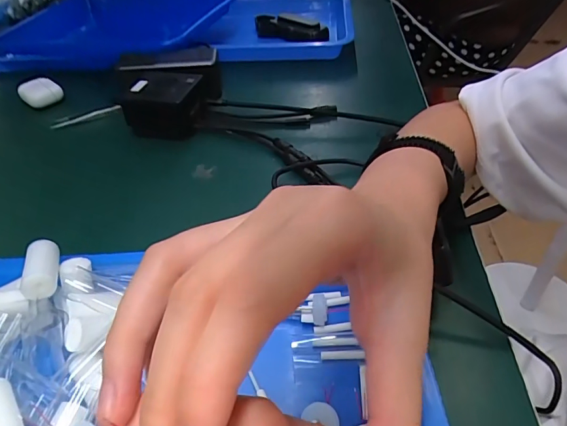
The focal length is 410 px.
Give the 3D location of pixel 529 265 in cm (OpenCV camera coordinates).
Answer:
(67.1, 14.2, 112.3)

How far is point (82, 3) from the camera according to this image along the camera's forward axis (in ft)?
2.43

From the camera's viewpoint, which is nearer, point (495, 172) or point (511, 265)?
point (495, 172)

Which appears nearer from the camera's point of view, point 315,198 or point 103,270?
point 315,198

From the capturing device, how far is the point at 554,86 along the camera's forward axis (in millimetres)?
267

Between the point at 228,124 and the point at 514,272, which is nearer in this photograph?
the point at 228,124

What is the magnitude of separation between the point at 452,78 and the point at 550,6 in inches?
12.68

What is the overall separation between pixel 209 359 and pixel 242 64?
59.8 centimetres

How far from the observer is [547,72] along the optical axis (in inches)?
11.03

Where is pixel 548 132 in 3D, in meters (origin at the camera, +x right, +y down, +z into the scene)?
(0.178, -0.054, 0.277)

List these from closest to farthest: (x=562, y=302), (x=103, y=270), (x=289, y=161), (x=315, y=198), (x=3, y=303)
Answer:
(x=315, y=198), (x=3, y=303), (x=103, y=270), (x=289, y=161), (x=562, y=302)

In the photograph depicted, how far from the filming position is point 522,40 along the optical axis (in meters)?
1.33

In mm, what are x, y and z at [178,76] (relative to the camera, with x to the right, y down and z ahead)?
(-126, -164, 494)

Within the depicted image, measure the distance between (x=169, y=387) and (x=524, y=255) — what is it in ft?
4.04

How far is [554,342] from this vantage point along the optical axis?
41.7cm

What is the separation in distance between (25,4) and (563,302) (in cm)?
138.3

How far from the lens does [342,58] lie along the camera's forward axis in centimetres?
64.0

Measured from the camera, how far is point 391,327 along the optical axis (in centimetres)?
13.9

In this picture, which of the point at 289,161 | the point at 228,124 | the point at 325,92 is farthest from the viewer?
the point at 325,92

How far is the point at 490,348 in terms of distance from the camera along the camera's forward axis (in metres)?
0.27

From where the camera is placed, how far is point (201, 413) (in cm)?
9.6

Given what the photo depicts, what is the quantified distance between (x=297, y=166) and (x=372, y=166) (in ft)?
0.49

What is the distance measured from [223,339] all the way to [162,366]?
2.1 cm
